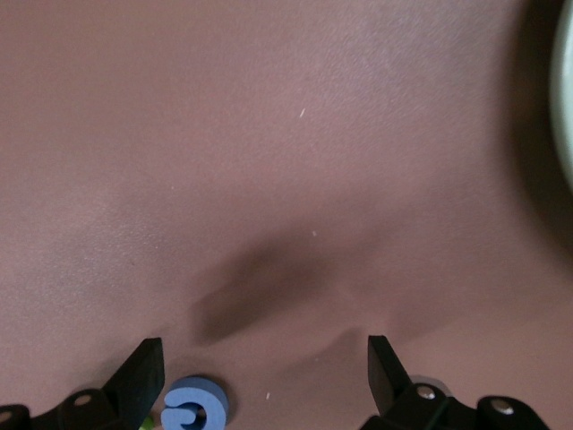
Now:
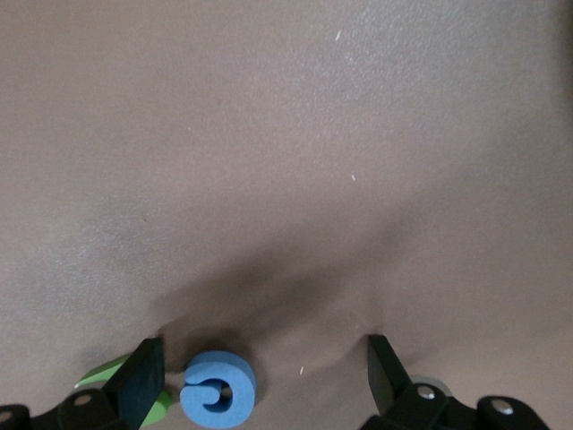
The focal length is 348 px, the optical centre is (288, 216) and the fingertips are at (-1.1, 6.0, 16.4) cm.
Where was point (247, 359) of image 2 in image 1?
[222, 384]
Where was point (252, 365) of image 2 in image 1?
[226, 389]
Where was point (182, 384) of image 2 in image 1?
[162, 407]
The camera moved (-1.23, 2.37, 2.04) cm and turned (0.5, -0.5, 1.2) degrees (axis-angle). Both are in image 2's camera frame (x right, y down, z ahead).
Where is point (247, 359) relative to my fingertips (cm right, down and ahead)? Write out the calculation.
In image 1: (222, 384)
Lens distortion: small
With the camera's turn undone = (222, 384) rotated by (-0.5, 0.5, -1.2) degrees = (228, 389)
Shift in y = 389 − 359 = 30 px
Pixels from centre = 389 − 216 = 173 px
Depth = (focal length × move down − pixels from centre × move ahead) / shift = (348 × 2.37 − 173 × 2.04) / 30 = (824.76 − 352.92) / 30 = 471.84 / 30 = 15.7 cm
Right of the camera = (x − centre x) × depth / focal length = (247 − 288) × 15.7 / 348 = -1.8 cm
Down from the camera = (y − centre y) × depth / focal length = (359 − 216) × 15.7 / 348 = 6.5 cm
From the fingertips = (right, down, depth) − fingertips = (-1.8, 6.5, 15.7) − (-1.1, 6.0, 16.4) = (-0.7, 0.5, -0.7) cm
Between the fingers? yes
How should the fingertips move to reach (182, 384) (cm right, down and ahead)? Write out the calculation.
In image 1: (162, 407)
Lens distortion: small
With the camera's turn undone = (162, 407) rotated by (-0.5, 0.5, -1.2) degrees = (169, 413)
Shift in y = 413 − 384 = 29 px
Pixels from centre = 413 − 216 = 197 px
Depth = (focal length × move down − pixels from centre × move ahead) / shift = (348 × 2.37 − 197 × 2.04) / 29 = (824.76 − 401.88) / 29 = 422.88 / 29 = 14.6 cm
Right of the camera = (x − centre x) × depth / focal length = (182 − 288) × 14.6 / 348 = -4.4 cm
Down from the camera = (y − centre y) × depth / focal length = (384 − 216) × 14.6 / 348 = 7.0 cm
From the fingertips = (right, down, depth) − fingertips = (-4.4, 7.0, 14.6) − (-1.1, 6.0, 16.4) = (-3.3, 1.0, -1.8) cm
Between the fingers? maybe
